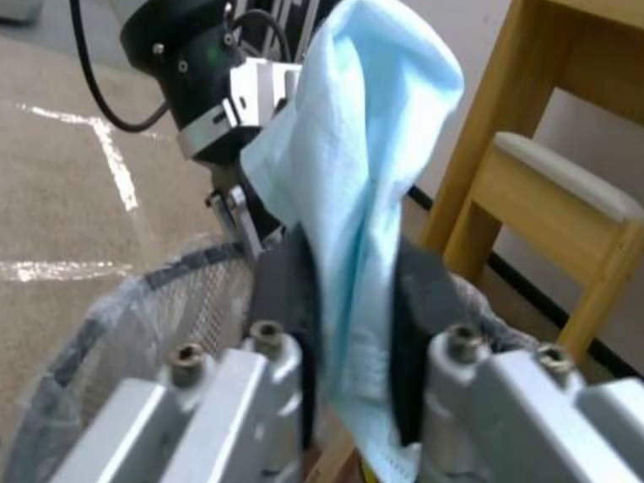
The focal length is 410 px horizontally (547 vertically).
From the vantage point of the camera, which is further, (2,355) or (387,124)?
(2,355)

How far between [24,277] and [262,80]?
0.61 meters

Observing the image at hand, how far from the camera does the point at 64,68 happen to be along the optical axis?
1451 millimetres

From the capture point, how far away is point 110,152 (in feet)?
3.62

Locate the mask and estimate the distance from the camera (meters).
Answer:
(362, 199), 0.104 meters

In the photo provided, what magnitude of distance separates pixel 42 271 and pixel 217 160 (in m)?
0.60

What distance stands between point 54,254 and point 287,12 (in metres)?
2.14

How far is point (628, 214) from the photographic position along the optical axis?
851mm

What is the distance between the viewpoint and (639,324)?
1330 millimetres

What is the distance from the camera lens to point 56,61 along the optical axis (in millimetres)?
1477

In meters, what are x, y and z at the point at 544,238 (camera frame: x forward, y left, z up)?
(0.956, -0.511, 0.005)

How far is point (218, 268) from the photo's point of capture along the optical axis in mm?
244

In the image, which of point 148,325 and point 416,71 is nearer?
point 416,71

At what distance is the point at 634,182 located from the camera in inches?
53.11

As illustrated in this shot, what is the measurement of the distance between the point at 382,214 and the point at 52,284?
2.389 ft

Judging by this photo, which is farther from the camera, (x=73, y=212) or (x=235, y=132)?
(x=73, y=212)

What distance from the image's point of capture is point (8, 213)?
0.75m

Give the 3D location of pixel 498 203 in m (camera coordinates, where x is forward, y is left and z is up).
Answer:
(1.055, -0.447, 0.071)
